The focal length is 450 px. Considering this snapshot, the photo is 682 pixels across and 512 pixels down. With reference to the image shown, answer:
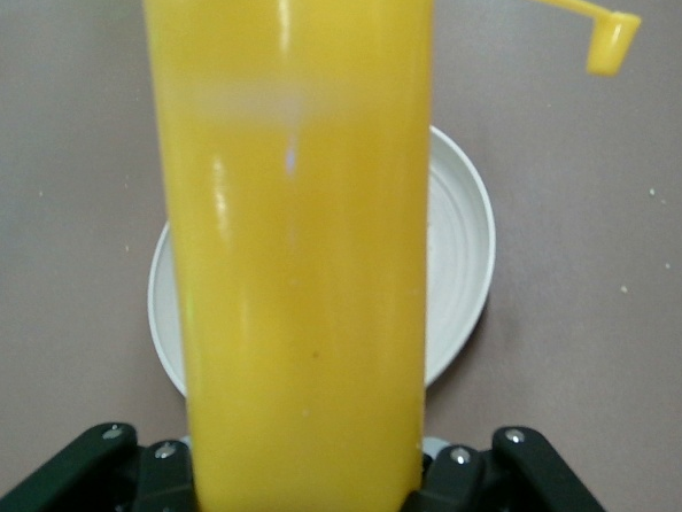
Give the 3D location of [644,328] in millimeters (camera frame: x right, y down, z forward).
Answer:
(141, 34, 201)

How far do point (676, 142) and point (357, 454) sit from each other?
257 millimetres

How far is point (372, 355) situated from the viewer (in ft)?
0.264

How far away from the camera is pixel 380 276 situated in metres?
0.079

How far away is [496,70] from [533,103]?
0.129 ft

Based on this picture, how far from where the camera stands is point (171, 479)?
9.4 centimetres

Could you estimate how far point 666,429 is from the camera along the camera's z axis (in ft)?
0.599

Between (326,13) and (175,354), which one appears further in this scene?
(175,354)

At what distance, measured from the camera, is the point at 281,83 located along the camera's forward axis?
6.9cm

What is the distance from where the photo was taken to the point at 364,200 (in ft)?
0.245

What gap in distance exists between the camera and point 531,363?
0.687ft

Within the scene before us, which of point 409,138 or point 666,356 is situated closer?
point 409,138

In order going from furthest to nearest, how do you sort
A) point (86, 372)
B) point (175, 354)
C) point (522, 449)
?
point (86, 372)
point (175, 354)
point (522, 449)

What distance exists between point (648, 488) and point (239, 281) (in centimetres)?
19.6

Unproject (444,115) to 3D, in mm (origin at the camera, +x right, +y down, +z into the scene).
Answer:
(69, -93, 290)

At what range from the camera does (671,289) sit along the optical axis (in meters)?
0.205

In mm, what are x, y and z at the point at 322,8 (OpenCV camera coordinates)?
(-3, -38, 67)

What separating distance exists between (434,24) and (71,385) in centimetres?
35.4

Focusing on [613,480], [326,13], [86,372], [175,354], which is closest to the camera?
[326,13]

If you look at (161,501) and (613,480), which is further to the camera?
(613,480)

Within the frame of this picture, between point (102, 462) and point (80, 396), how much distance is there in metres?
0.211

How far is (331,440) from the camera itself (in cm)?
8.1

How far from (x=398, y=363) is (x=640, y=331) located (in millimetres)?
174
